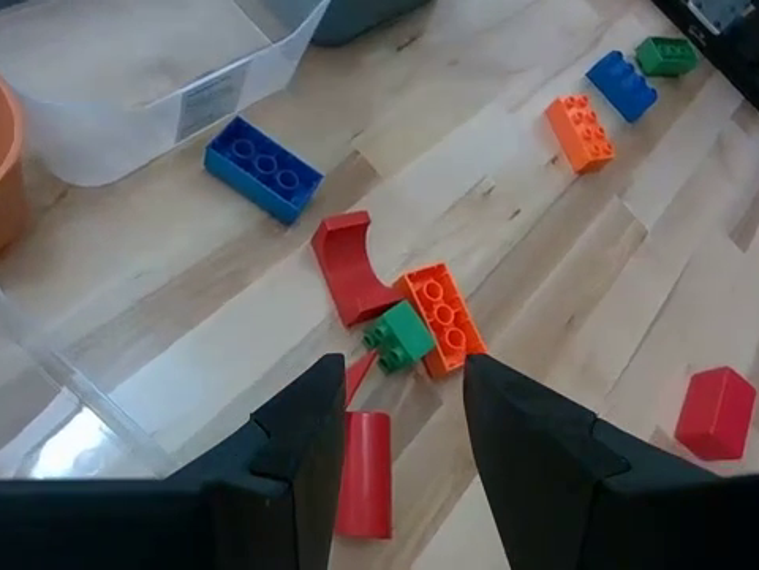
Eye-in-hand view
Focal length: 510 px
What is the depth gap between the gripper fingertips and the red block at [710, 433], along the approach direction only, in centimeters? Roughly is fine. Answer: 20
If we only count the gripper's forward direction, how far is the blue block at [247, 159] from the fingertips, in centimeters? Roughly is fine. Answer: 22
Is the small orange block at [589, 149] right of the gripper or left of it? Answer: right
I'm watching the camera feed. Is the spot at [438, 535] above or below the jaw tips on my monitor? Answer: below
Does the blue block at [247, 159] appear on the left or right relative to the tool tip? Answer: left
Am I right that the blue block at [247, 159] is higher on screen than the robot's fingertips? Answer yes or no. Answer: yes
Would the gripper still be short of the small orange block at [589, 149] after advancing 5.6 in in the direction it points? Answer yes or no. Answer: yes
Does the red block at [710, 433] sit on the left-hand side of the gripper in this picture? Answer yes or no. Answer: no
